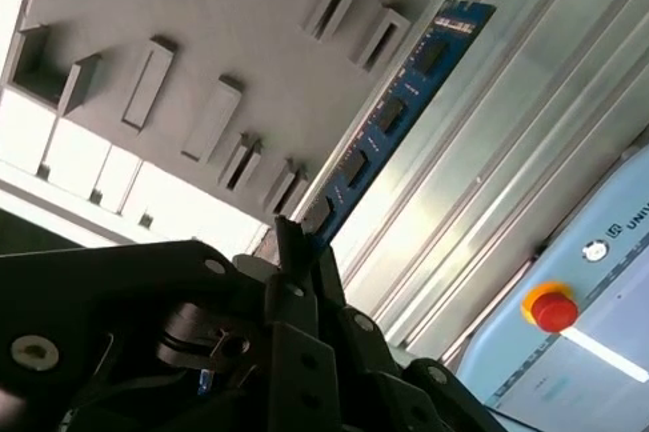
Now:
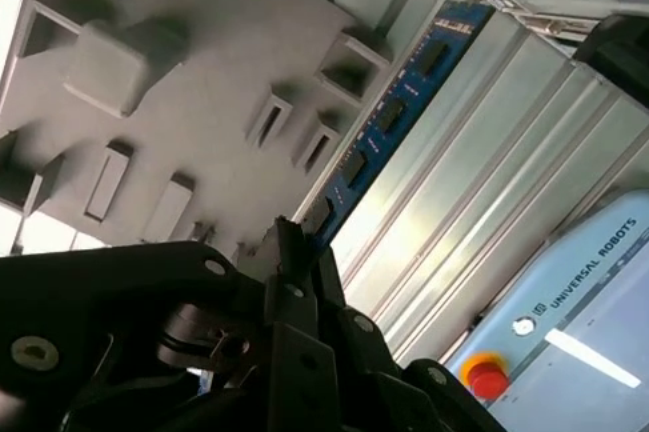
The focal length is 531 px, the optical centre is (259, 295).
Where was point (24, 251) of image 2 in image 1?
[52, 170]
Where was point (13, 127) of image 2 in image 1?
[45, 21]
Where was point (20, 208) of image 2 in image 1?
[54, 105]
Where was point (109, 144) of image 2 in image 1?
[152, 38]
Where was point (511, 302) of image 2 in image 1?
[580, 225]
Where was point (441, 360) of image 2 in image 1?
[498, 297]
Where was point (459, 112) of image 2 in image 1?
[535, 5]
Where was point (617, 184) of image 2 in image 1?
out of view
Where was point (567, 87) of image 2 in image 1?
out of view
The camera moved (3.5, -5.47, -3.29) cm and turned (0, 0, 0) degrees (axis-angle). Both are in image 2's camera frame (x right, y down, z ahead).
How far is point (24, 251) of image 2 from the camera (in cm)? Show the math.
In image 1: (52, 170)
Lens distortion: small
Without the rotation = (52, 170) rotated by (0, 0, 0) degrees = (52, 170)
Parallax in y = 170 − 251 = -81 px
Pixels from centre = 170 − 295 = -125 px
Depth = (focal length × move down − pixels from centre × move ahead) ÷ parallax = (531 × (-5.47) − (-125) × (-3.29)) ÷ (-81) = (-2904.57 − 411.25) ÷ (-81) = -3315.82 ÷ (-81) = 40.9 cm
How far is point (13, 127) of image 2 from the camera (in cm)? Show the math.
In image 1: (45, 21)
Lens distortion: small
Without the rotation = (45, 21) rotated by (0, 0, 0) degrees = (45, 21)
Parallax in y = 21 − 127 = -106 px
Pixels from centre = 21 − 295 = -274 px
Depth = (focal length × move down − pixels from centre × move ahead) ÷ parallax = (531 × (-5.47) − (-274) × (-3.29)) ÷ (-106) = (-2904.57 − 901.46) ÷ (-106) = -3806.03 ÷ (-106) = 35.9 cm
